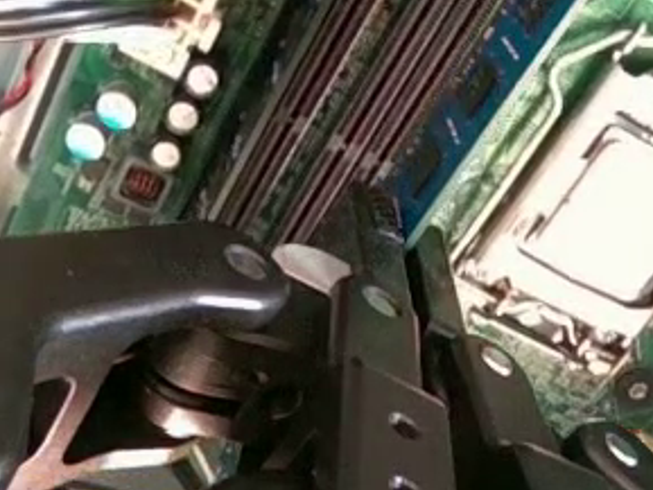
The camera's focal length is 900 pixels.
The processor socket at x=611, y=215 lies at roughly 197 mm from the camera.
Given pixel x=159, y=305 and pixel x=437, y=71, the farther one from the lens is pixel x=437, y=71.
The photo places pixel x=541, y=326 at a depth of 213 mm.
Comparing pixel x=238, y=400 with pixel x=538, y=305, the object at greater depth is pixel x=538, y=305.
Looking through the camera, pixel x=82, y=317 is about 91 mm away.
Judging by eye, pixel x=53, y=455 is 97 mm from the camera.
